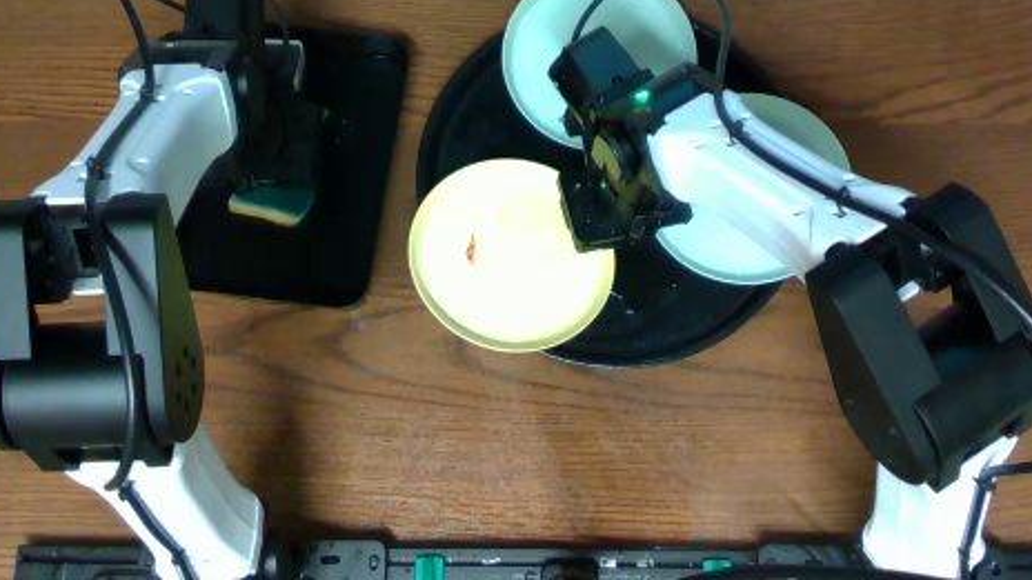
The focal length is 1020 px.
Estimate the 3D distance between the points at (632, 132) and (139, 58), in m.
0.327
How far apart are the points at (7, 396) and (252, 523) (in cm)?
24.8
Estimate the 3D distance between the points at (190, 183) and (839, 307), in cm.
36.7
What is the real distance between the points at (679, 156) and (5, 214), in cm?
37.3
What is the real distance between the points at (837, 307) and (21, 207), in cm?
39.1
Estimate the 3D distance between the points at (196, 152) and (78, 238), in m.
0.119
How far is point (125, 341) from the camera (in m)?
0.477
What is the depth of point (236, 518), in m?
0.662
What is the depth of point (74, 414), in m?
0.480
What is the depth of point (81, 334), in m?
0.495
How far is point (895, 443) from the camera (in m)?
0.499
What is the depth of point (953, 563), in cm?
63.0
